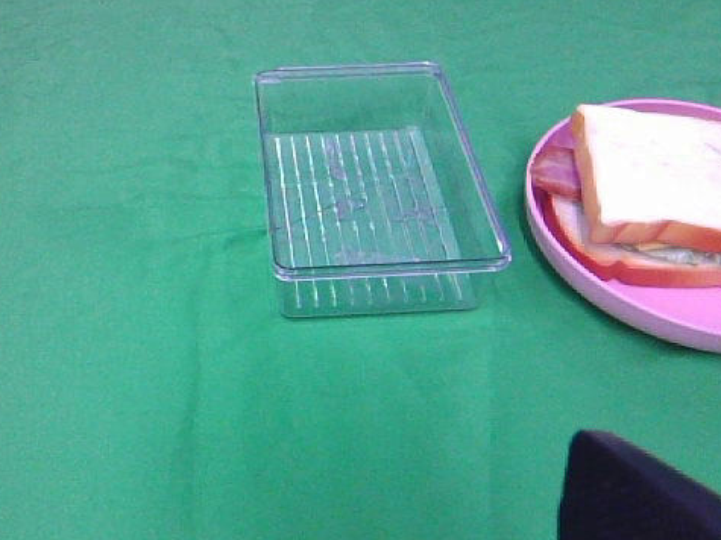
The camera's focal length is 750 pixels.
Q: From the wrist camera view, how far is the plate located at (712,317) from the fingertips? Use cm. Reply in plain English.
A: The plate is located 41.5 centimeters from the end effector's fingertips.
